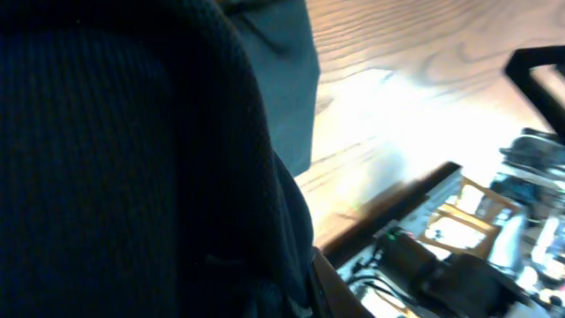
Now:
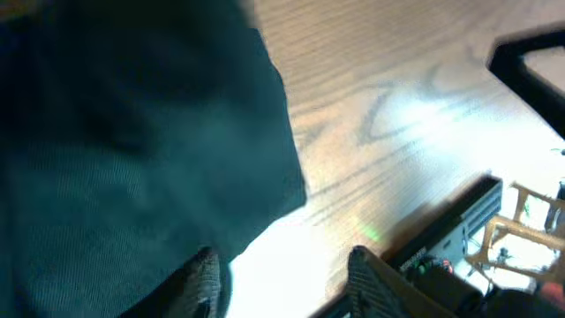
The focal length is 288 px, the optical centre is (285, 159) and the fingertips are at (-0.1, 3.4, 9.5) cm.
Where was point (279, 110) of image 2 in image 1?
[313, 81]
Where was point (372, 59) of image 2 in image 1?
[384, 42]
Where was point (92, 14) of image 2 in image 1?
out of view
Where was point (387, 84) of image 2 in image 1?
[390, 66]
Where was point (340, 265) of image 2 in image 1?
[324, 229]
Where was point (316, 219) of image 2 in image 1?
[311, 185]
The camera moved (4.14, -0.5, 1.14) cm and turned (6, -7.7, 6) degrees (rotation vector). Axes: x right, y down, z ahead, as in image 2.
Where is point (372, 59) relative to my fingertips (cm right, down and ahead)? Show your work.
Same point in image 1: (384, 42)
Lens distortion: small
Corrected for the turn = (384, 42) rotated by (-6, 7.7, -6) degrees = (413, 59)
Disparity in x = 413 - 372 = 41 px
Pixels from centre = 413 - 285 = 128 px
Depth = (focal length × move right - pixels from centre × move ahead) / disparity = (288 × 4.14 - 128 × 1.14) / 41 = (1192.32 - 145.92) / 41 = 1046.4 / 41 = 25.5 cm
Right of the camera ≈ 7.8 cm
Down from the camera ≈ -8.9 cm
Offset = (right, down, depth) - fingertips = (7.8, -8.9, 25.5) - (-0.1, 3.4, 9.5) = (7.9, -12.3, 16.0) cm
Between the fingers? no
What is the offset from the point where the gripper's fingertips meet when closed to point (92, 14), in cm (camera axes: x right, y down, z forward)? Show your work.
Same point in image 1: out of view, so can't triangulate
Depth by eye ≈ 14.8 cm
Right of the camera ≈ -10.1 cm
Down from the camera ≈ -7.6 cm
Offset = (right, down, depth) - fingertips = (-10.1, -7.6, 14.8) - (-0.1, 3.4, 9.5) = (-10.0, -11.0, 5.3) cm
Between the fingers? no
